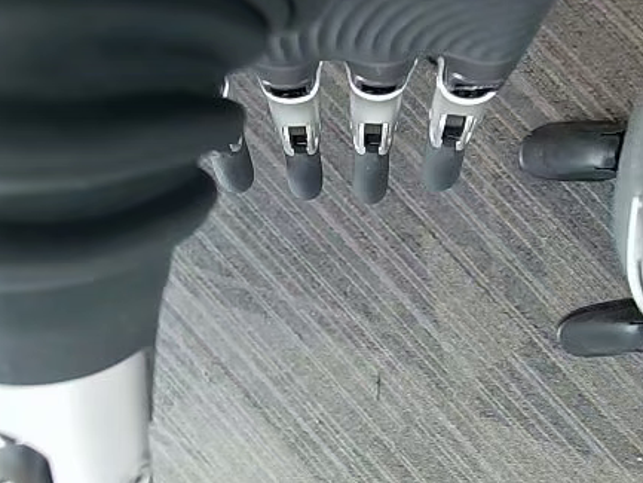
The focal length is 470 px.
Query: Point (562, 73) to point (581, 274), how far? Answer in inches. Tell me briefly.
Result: Best guess: 10 in.
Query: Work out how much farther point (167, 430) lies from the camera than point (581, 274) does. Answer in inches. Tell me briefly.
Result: Close to 14 in.
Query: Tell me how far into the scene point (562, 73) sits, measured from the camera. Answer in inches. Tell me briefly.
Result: Point (562, 73) sits about 22 in away.
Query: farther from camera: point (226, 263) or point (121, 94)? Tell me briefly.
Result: That's point (226, 263).
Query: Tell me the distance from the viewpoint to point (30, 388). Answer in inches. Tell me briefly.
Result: Maybe 3 in.
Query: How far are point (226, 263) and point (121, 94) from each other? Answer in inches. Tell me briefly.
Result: My estimate is 29 in.
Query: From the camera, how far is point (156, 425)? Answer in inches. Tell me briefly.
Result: It's about 37 in away.
